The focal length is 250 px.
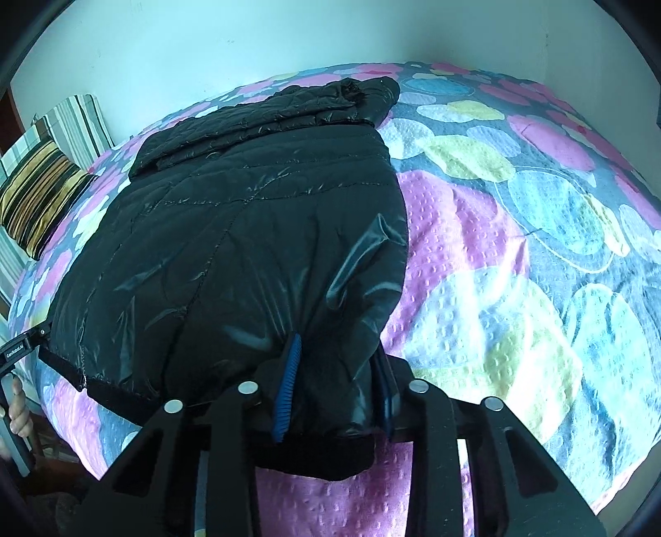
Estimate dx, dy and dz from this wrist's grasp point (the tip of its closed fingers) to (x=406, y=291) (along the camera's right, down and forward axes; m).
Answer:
(0.036, -0.029, 0.000)

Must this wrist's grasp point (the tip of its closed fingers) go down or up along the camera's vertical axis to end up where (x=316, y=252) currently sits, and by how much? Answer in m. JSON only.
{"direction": "up", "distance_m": 0.050}

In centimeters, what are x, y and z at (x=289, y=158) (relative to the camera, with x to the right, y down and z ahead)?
(-3.9, -10.3, 20.1)

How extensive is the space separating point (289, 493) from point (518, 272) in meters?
0.167

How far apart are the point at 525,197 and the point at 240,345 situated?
0.231 m

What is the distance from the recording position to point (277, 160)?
201 mm

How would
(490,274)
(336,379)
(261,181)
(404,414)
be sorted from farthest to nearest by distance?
(261,181) > (490,274) > (336,379) > (404,414)

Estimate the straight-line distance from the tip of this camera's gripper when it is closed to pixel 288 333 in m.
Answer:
0.032

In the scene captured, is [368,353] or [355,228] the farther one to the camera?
[355,228]

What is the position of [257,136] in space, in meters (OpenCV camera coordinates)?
(-0.094, -0.171, 0.265)

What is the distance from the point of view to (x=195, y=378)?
96mm

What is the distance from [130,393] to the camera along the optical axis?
8.6cm

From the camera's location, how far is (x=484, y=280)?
0.126 meters

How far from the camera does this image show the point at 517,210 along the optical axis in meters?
0.154

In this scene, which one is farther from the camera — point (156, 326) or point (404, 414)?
point (156, 326)

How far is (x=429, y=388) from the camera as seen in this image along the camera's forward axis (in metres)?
0.073

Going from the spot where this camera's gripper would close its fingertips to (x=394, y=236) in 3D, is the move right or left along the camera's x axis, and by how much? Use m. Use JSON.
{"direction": "right", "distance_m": 0.032}

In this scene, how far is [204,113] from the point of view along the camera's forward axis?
522 mm

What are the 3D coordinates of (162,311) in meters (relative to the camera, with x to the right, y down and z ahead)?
(-0.090, 0.018, 0.110)

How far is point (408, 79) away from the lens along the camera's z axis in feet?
1.397

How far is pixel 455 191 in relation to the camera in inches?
6.85

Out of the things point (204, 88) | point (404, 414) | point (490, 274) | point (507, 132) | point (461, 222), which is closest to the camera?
point (404, 414)

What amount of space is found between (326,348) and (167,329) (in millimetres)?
80

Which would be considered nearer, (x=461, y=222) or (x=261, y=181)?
(x=461, y=222)

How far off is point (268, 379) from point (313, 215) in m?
0.102

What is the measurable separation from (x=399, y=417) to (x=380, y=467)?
1.59 inches

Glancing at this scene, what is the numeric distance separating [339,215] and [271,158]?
10.8 centimetres
